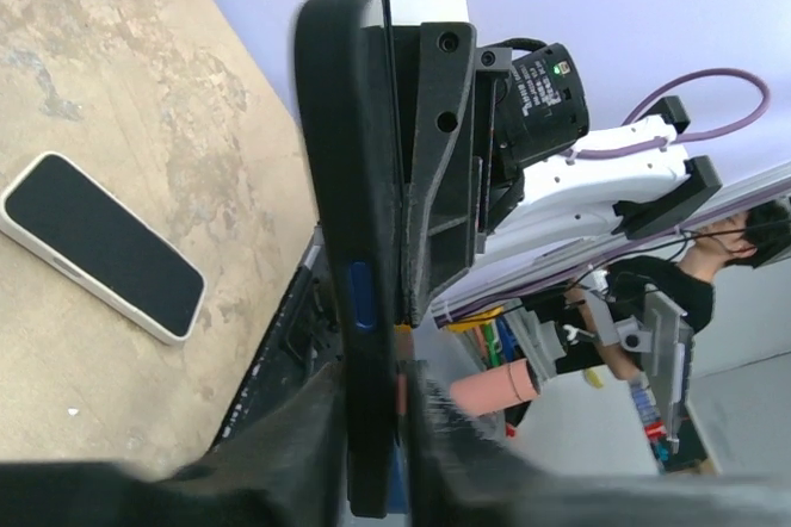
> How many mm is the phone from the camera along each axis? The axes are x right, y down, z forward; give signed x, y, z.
(-228, -48, 330)
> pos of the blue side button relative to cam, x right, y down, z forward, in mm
(-9, -1, 100)
